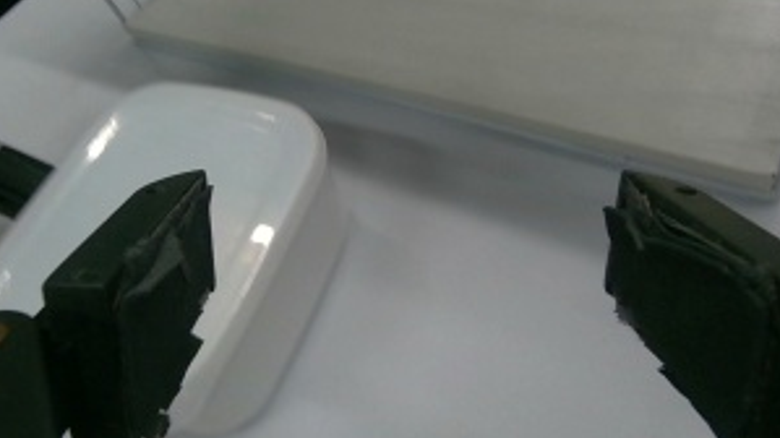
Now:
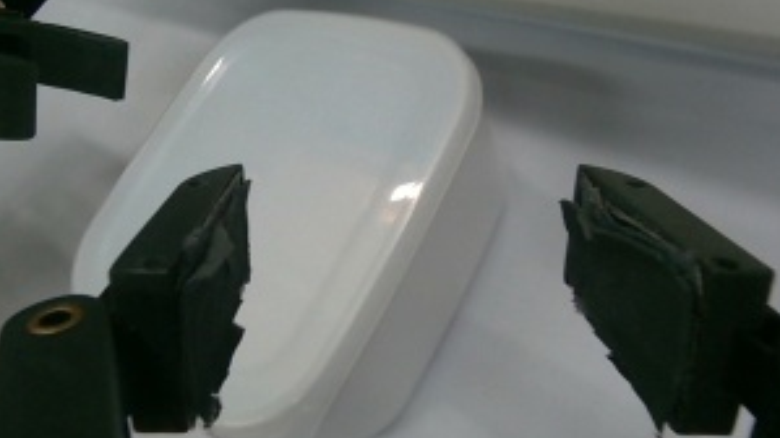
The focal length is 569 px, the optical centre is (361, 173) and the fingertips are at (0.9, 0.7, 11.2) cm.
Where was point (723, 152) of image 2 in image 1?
[532, 211]
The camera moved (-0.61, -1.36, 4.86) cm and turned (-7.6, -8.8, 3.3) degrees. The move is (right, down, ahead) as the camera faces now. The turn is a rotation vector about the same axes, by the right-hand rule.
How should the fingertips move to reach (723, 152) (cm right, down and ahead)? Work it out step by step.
In image 1: (532, 211)
Lens distortion: small
With the camera's turn undone = (532, 211) rotated by (7.6, 8.8, -3.3) degrees = (633, 122)
Parallax in x = 633 − 723 = -90 px
Pixels from centre = 633 − 361 = 272 px
Depth = (focal length × move right − pixels from centre × move ahead) / parallax = (569 × (-0.61) − 272 × 4.86) / (-90) = (-347.09 − 1321.92) / (-90) = -1669.01 / (-90) = 18.5 cm
Right of the camera ≈ 11.9 cm
Down from the camera ≈ -0.7 cm
From the fingertips = (right, down, depth) − fingertips = (11.9, -0.7, 18.5) − (0.9, 0.7, 11.2) = (11.0, -1.4, 7.3) cm
Between the fingers? no
